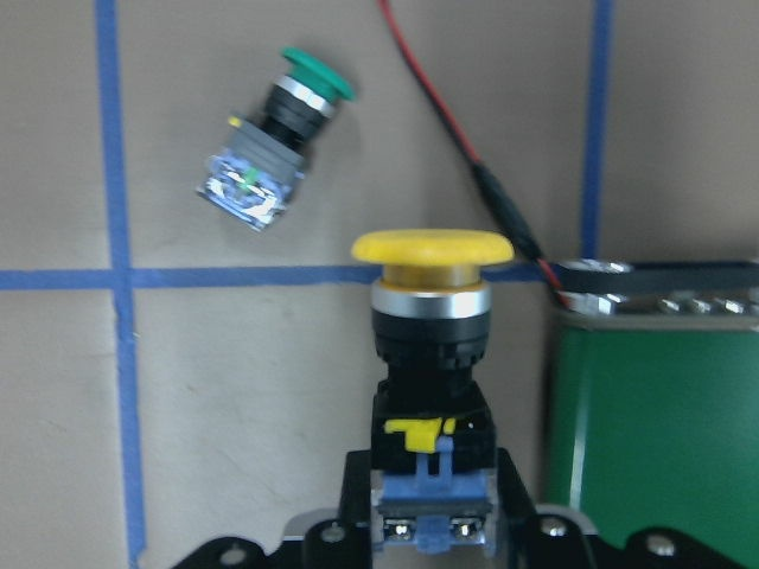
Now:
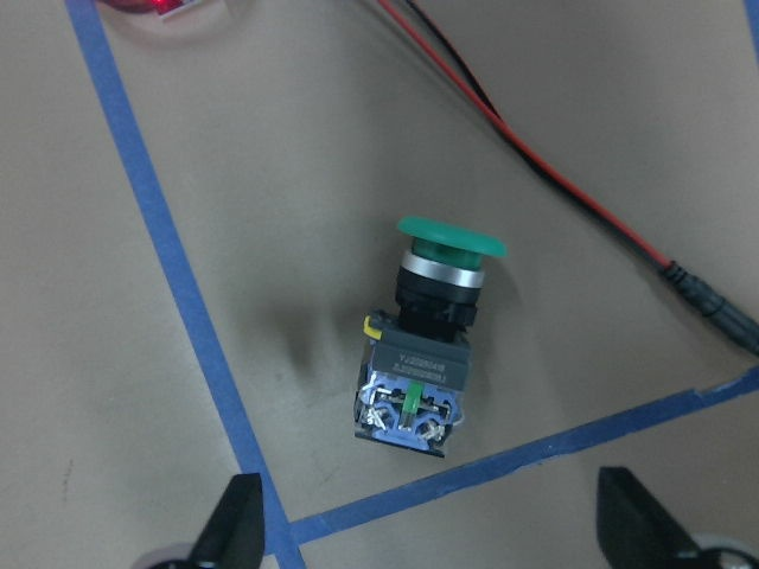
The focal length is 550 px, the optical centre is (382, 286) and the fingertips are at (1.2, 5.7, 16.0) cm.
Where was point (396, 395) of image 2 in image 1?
[237, 173]
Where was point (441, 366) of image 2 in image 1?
[276, 162]
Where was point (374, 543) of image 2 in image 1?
[191, 305]
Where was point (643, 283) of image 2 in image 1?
[457, 173]
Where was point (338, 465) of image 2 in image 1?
[184, 233]
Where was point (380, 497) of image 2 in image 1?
[208, 270]
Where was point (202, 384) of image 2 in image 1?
[98, 136]
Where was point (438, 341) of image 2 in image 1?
[280, 143]
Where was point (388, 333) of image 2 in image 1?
[244, 124]
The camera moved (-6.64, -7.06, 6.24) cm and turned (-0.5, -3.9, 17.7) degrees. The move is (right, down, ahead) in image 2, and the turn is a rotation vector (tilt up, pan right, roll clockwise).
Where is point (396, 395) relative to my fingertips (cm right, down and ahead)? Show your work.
Match in image 1: (237, 173)
Lens distortion: small
Without the rotation = (237, 173) rotated by (0.5, 3.9, -17.7) degrees = (248, 213)
Shift in y = 213 - 395 = -182 px
Pixels from centre = 213 - 286 = -73 px
Depth = (focal length * move down - pixels from centre * move ahead) / shift = (550 * (-7.06) - (-73) * 6.24) / (-182) = (-3883 - (-455.52)) / (-182) = -3427.48 / (-182) = 18.8 cm
Right of the camera = (x - centre x) * depth / focal length = (396 - 382) * 18.8 / 550 = 0.5 cm
Down from the camera = (y - centre y) * depth / focal length = (395 - 286) * 18.8 / 550 = 3.7 cm
Offset = (right, down, depth) - fingertips = (0.5, 3.7, 18.8) - (1.2, 5.7, 16.0) = (-0.7, -2.0, 2.8) cm
If I closed now, would that point be between the fingertips? no
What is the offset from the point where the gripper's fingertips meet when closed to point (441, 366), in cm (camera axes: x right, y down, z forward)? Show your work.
Match in image 1: (276, 162)
Lens distortion: small
Without the rotation = (276, 162) rotated by (0.5, 3.9, -17.7) degrees = (281, 191)
Shift in y = 191 - 366 = -175 px
Pixels from centre = 191 - 286 = -95 px
Depth = (focal length * move down - pixels from centre * move ahead) / shift = (550 * (-7.06) - (-95) * 6.24) / (-175) = (-3883 - (-592.8)) / (-175) = -3290.2 / (-175) = 18.8 cm
Right of the camera = (x - centre x) * depth / focal length = (441 - 382) * 18.8 / 550 = 2.0 cm
Down from the camera = (y - centre y) * depth / focal length = (366 - 286) * 18.8 / 550 = 2.7 cm
Offset = (right, down, depth) - fingertips = (2.0, 2.7, 18.8) - (1.2, 5.7, 16.0) = (0.8, -3.0, 2.8) cm
If I closed now, would that point be between the fingertips? no
